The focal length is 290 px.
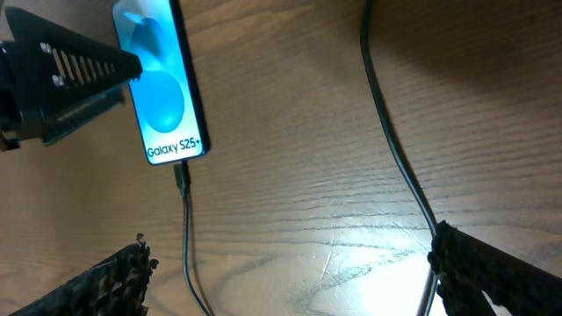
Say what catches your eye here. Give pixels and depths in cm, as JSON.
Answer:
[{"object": "charger", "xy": [183, 176], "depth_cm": 26.5}]

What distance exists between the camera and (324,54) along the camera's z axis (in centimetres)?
19.8

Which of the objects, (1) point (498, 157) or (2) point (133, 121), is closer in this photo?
(1) point (498, 157)

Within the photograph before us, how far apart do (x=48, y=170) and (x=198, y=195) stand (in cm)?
24.1

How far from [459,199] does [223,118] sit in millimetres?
182

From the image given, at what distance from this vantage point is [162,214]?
11.40 inches

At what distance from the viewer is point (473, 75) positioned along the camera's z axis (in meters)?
0.17

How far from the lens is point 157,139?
26.4 cm

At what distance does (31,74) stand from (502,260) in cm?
23.4

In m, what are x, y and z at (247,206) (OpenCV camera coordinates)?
(-0.027, 0.043, 0.246)

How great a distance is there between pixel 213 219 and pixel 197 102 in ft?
0.35

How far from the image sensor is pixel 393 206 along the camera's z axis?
19.6 centimetres

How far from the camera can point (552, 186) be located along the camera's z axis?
0.16 meters

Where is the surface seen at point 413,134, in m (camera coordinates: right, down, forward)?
(0.087, -0.014, 0.184)

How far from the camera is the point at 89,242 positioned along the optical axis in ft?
1.16

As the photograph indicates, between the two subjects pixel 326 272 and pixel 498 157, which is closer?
pixel 498 157

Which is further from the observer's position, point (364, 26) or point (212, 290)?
point (212, 290)

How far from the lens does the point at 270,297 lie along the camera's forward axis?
251 mm
